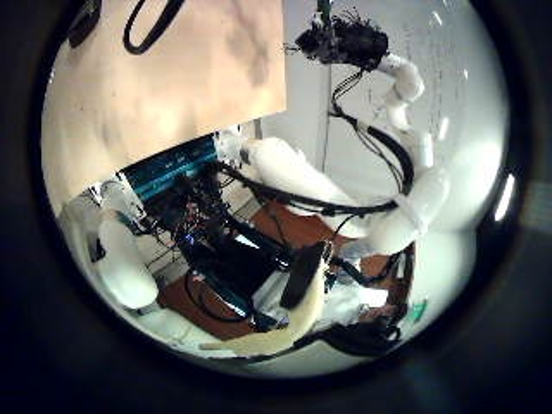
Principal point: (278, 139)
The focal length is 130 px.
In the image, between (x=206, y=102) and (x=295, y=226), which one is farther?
(x=295, y=226)

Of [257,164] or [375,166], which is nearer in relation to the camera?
[257,164]

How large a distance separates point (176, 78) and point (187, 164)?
274 millimetres

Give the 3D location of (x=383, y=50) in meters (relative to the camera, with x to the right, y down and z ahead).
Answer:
(0.272, -0.229, 0.229)

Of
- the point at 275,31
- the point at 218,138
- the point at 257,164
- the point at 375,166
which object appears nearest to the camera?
the point at 257,164

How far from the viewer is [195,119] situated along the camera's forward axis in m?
0.345

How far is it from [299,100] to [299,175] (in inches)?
41.22

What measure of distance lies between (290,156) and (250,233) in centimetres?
65.5

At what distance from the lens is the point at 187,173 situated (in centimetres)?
38.3

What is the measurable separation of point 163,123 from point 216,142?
0.205 metres

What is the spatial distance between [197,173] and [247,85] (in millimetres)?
384

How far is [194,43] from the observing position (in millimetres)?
277

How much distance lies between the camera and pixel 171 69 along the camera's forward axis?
251mm

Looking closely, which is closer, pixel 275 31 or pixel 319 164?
pixel 275 31

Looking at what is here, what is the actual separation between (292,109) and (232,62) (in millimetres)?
899

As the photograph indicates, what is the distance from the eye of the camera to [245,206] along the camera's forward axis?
167.3 centimetres

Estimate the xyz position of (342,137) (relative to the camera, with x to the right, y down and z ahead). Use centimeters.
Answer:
(54.9, -2.5, 104.5)

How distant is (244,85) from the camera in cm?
47.1

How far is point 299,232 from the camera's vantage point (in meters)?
1.354

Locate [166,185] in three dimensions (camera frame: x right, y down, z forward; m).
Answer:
(-0.363, 0.148, 0.326)

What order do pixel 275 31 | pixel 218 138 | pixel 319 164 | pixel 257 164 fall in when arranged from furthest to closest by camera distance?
pixel 319 164
pixel 275 31
pixel 218 138
pixel 257 164

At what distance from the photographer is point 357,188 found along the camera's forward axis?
42.50 inches

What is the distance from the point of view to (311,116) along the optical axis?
45.78 inches
